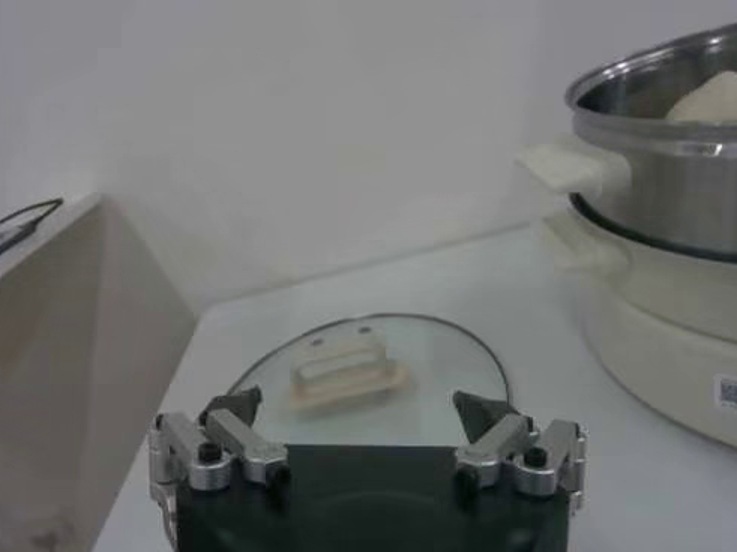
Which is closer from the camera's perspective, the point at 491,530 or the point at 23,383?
the point at 491,530

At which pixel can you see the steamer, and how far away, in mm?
(698,321), 306 mm

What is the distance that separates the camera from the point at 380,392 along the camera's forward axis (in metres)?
0.465

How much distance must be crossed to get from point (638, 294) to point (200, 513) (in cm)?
31.0

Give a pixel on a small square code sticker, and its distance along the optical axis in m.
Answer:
(731, 395), 0.312 m

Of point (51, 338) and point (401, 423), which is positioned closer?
point (401, 423)

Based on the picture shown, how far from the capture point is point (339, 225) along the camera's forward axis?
2.204ft

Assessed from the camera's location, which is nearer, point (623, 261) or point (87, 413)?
point (623, 261)

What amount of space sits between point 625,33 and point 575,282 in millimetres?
291

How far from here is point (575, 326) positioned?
0.481 m

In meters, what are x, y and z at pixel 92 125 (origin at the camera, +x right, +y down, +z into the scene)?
(-0.350, -0.191, 0.602)

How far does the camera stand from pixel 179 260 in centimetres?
68.9

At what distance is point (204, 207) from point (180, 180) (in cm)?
4.6

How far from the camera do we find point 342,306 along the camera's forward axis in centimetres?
61.5

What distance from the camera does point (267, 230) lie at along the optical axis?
672 mm

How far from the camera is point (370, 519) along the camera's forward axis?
5.08 inches

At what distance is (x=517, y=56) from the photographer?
580 mm

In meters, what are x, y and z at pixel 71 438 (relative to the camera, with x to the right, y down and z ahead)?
(-0.527, 0.288, 0.838)

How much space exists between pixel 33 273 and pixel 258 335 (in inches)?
14.65
